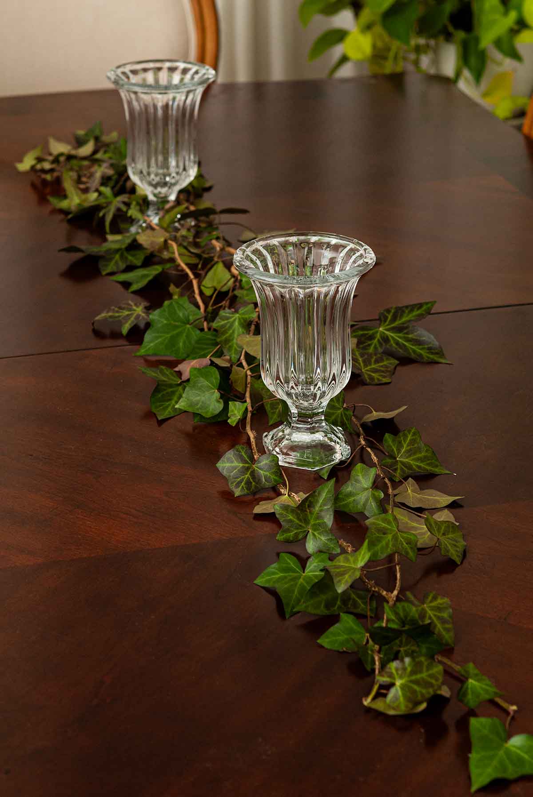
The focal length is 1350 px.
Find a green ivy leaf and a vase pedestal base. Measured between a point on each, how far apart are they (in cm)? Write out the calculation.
Green ivy leaf: at (400, 334), depth ≈ 113.0 cm
Vase pedestal base: at (307, 446), depth ≈ 98.8 cm
Difference across the image ≈ 12.0 cm
Depth difference = 113.0 - 98.8 = 14.2 cm
Total distance = √(difference across the image² + depth difference²) = √(12.0² + 14.2²) = 18.6 cm
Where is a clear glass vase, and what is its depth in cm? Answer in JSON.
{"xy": [305, 334], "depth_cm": 96.4}
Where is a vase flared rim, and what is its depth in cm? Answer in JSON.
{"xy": [305, 281], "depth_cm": 92.3}
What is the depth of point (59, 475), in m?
0.979
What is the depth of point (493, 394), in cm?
107.1
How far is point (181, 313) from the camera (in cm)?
114.0
